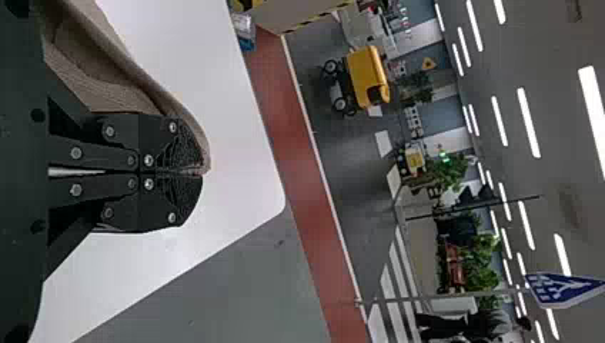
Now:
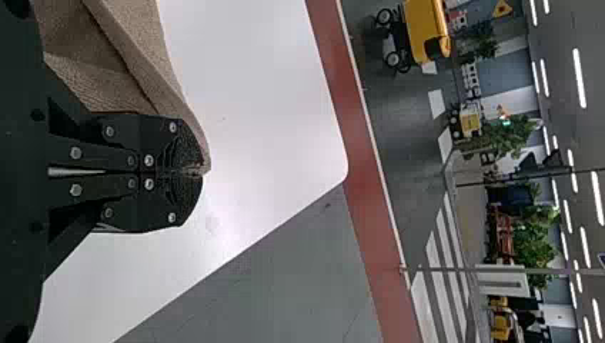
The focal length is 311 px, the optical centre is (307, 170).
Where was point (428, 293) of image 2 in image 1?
[385, 325]
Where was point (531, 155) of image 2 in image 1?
[467, 188]
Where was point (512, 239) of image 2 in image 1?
[462, 268]
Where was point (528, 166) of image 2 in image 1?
[466, 198]
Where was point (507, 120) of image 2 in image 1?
[446, 157]
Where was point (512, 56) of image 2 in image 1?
[446, 101]
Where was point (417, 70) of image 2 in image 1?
[363, 114]
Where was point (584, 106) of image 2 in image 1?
[506, 145]
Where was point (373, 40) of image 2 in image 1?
[321, 87]
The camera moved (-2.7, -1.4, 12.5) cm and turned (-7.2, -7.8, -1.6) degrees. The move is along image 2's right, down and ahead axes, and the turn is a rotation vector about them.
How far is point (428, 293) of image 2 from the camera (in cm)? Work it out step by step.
Match in image 1: (385, 325)
Lens distortion: small
Corrected for the turn = (385, 325) rotated by (7.2, 7.8, 1.6) degrees = (422, 287)
Parallax in x = 422 - 428 = -6 px, too small to triangulate
Depth by eye ≈ 392.8 cm
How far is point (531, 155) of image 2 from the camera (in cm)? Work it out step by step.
Match in image 1: (467, 188)
Lens distortion: small
Corrected for the turn = (467, 188) rotated by (7.2, 7.8, 1.6) degrees = (525, 154)
Parallax in x = 525 - 531 = -6 px, too small to triangulate
Depth by eye ≈ 559.1 cm
